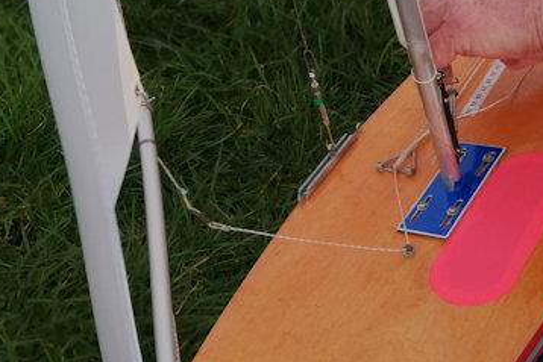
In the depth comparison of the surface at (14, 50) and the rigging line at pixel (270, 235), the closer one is the rigging line at pixel (270, 235).
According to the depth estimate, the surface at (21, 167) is 165 centimetres from the camera.
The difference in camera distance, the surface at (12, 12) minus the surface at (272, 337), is 52 centimetres.
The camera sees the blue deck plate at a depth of 142 centimetres.
